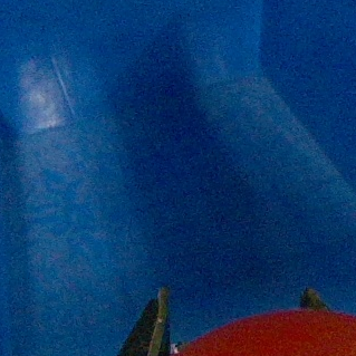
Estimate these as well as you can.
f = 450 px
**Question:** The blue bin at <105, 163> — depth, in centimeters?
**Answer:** Roughly 45.9 cm

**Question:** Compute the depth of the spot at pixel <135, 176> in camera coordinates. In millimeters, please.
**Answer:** Roughly 441 mm

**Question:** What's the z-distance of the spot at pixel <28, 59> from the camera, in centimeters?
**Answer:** Roughly 45.0 cm

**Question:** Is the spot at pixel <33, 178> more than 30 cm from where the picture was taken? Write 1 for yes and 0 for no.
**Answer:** 1

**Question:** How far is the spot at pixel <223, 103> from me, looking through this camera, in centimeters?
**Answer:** Roughly 49.7 cm

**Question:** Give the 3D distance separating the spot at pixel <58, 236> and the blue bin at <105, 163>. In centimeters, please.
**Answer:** Roughly 9.4 cm

